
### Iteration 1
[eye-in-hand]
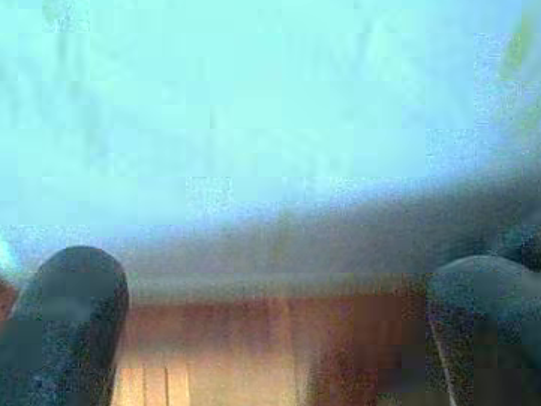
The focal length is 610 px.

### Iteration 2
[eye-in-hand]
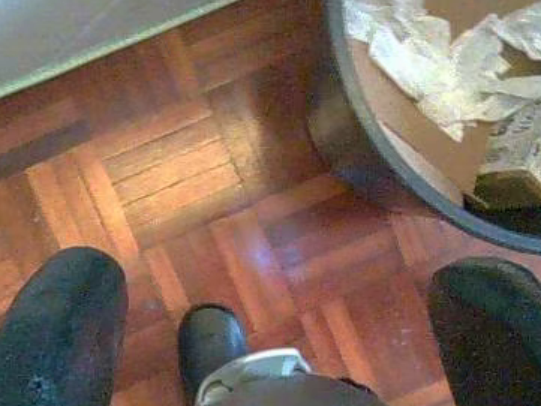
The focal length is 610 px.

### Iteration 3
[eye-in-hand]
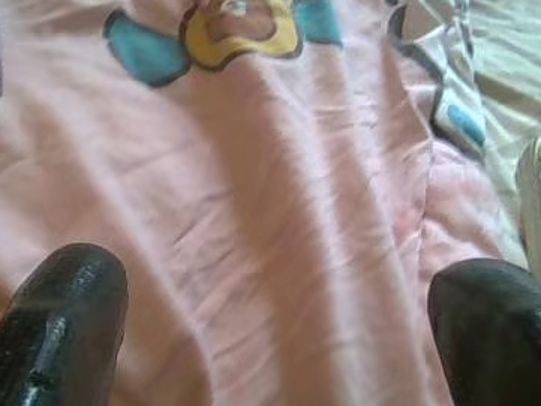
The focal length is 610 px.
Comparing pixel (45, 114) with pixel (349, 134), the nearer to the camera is pixel (45, 114).
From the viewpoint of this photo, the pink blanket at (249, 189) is 10.3 inches away.
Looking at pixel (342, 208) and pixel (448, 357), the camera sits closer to pixel (448, 357).
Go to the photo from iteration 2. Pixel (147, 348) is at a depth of 24.1 inches.
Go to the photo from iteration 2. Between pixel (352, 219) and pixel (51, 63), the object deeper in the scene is pixel (352, 219).
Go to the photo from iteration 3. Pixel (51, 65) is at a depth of 10.5 inches.
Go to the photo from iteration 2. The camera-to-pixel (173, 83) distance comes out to 24.6 inches.
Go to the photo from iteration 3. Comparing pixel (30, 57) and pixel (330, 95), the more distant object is pixel (330, 95).
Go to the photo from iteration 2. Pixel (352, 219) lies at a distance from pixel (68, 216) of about 11.5 inches.
